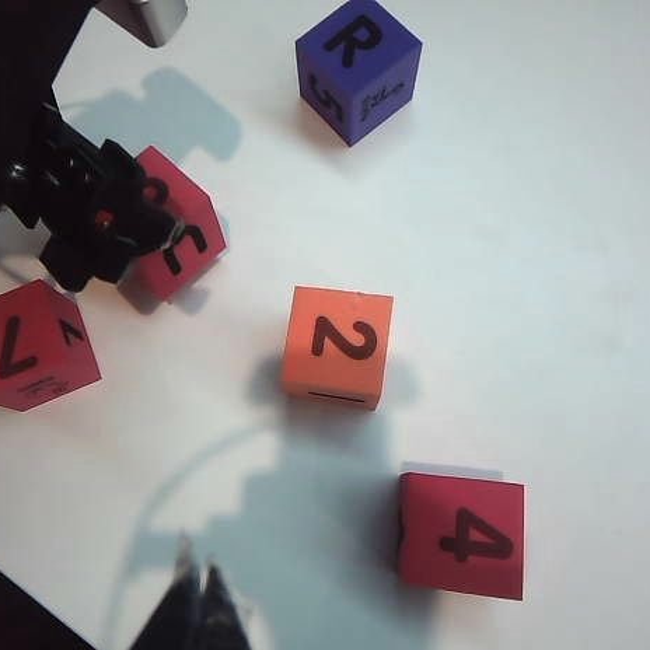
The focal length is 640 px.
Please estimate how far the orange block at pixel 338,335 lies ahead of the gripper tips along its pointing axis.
Roughly 20.7 centimeters.

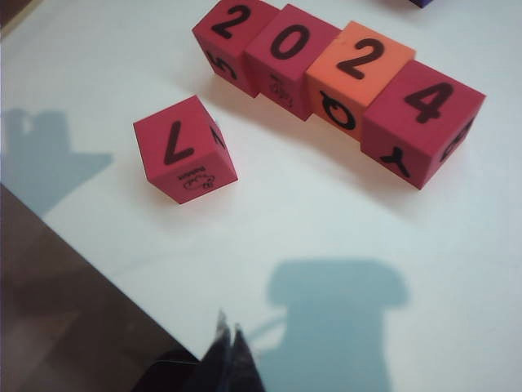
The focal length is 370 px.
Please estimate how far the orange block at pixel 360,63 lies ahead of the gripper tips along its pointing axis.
Roughly 19.0 centimeters.

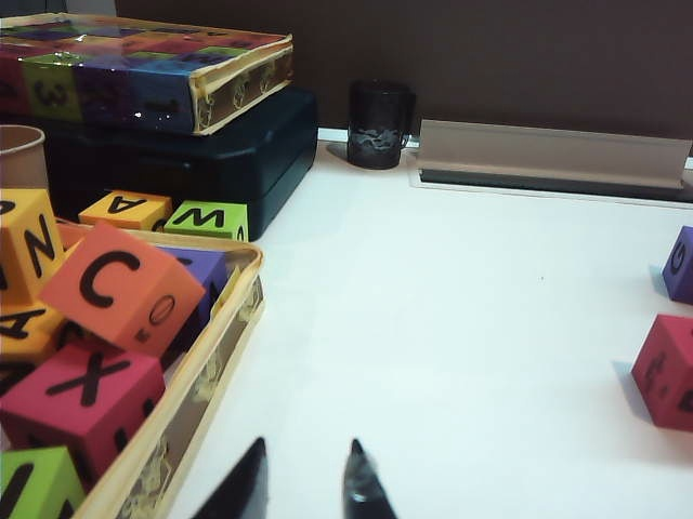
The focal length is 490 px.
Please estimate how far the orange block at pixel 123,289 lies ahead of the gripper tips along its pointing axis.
Roughly 14.2 centimeters.

